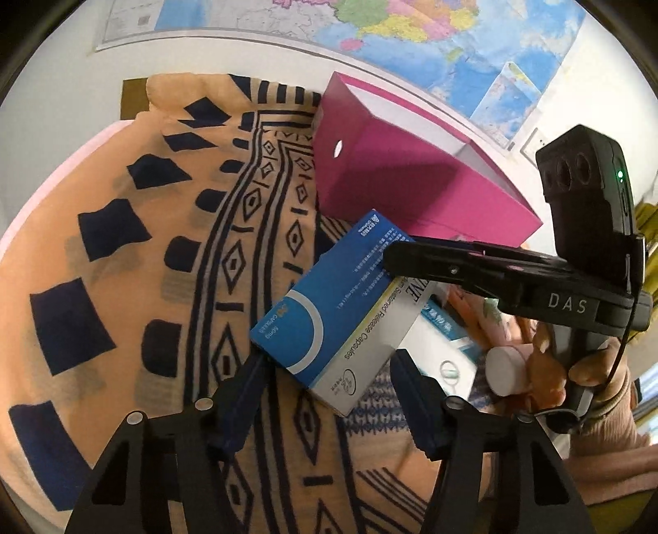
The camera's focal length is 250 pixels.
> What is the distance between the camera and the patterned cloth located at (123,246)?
5.1 in
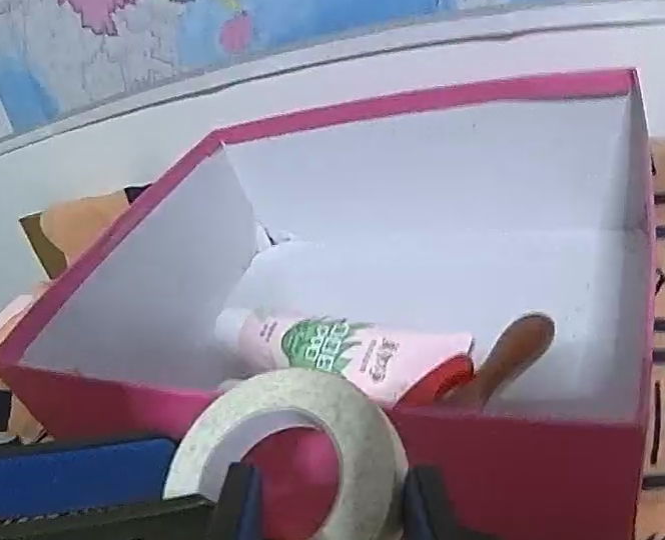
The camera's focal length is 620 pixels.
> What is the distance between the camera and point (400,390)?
11.6 in
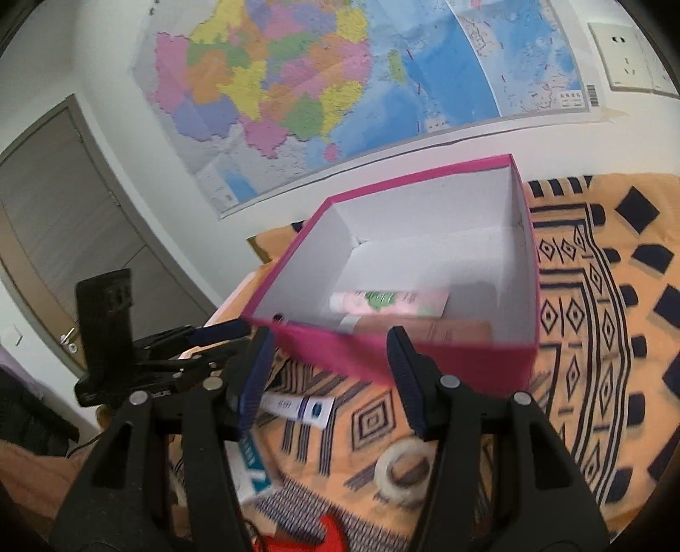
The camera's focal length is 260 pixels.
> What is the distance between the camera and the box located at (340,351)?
8.5 in
